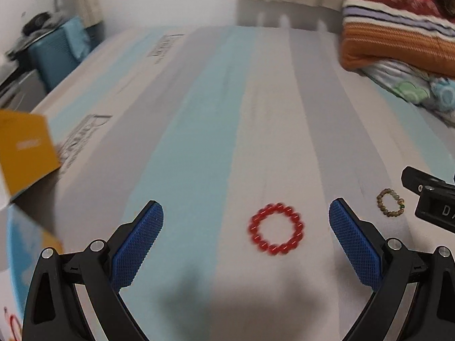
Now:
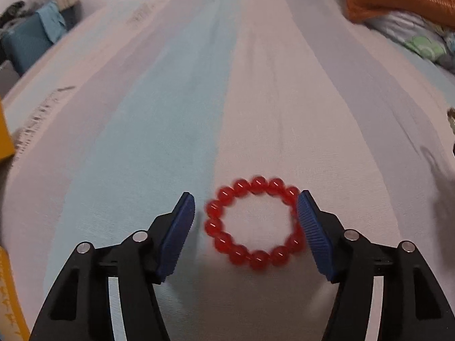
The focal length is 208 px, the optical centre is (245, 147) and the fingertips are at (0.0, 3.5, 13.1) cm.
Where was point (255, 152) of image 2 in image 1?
[251, 195]
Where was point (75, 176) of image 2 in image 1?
[132, 196]
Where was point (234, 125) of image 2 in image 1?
[240, 175]
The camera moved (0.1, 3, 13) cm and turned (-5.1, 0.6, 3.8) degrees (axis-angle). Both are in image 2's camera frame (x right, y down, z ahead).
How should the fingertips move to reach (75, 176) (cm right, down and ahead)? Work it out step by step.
Same point in image 1: (132, 196)
Lens distortion: too large to triangulate
Depth by eye ≈ 16.6 cm
Right of the camera ≈ -18.1 cm
Down from the camera ≈ 3.1 cm
Offset = (right, down, depth) − fingertips = (-18.1, 3.1, 16.6) − (0.0, 3.5, 13.1) = (-18.1, -0.4, 3.5) cm
Is that point where the fingertips would close? no
